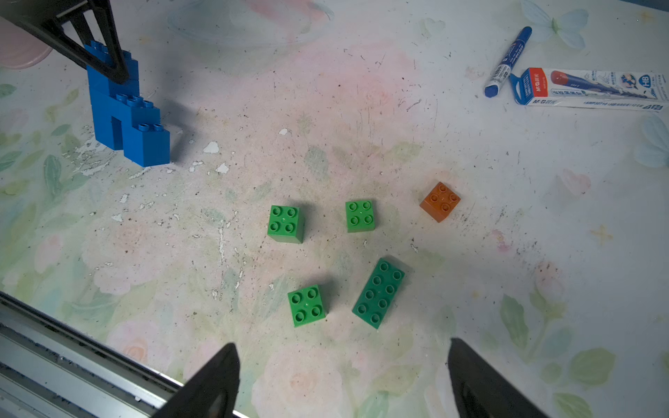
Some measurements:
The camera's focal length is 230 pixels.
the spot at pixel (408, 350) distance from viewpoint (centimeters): 25.4
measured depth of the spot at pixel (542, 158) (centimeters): 30.8
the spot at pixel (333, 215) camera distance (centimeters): 29.6
